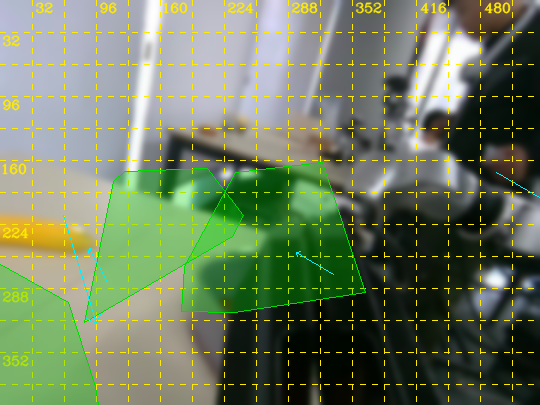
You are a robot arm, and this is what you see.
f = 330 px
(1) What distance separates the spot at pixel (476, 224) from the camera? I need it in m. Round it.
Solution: ~0.35 m.
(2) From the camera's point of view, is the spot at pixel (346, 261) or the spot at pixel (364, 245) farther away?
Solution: The spot at pixel (364, 245).
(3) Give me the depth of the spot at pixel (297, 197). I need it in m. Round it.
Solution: ~0.33 m.
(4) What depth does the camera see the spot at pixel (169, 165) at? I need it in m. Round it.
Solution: ~1.24 m.
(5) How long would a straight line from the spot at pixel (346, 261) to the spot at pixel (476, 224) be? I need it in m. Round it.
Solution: ~0.34 m.
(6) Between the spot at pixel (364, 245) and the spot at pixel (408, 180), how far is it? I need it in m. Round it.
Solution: ~0.08 m.
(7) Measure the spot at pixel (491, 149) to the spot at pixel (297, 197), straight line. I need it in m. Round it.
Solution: ~0.80 m.
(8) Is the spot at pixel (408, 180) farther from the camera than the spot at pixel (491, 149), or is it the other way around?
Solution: The spot at pixel (491, 149).
